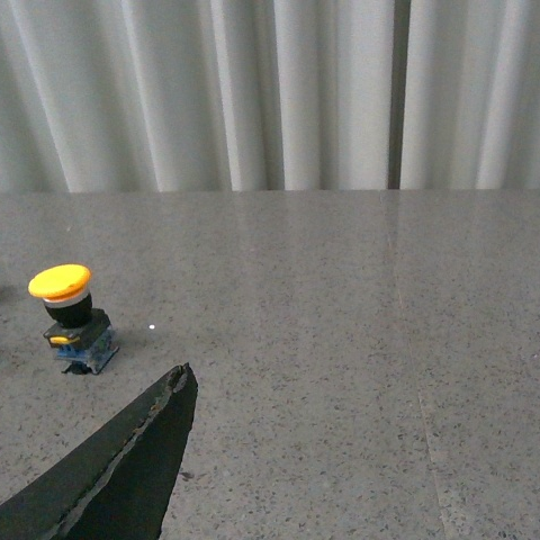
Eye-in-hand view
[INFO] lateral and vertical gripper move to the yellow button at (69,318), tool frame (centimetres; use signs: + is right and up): -18.8, -11.1
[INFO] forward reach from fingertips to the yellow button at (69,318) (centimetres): 17.6
